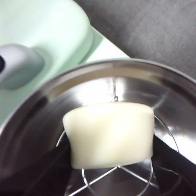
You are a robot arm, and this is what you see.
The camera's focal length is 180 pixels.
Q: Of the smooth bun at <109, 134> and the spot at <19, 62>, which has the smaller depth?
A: I'd say the smooth bun at <109, 134>.
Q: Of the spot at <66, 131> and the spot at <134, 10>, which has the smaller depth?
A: I'd say the spot at <66, 131>.
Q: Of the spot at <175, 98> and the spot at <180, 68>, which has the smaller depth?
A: I'd say the spot at <175, 98>.
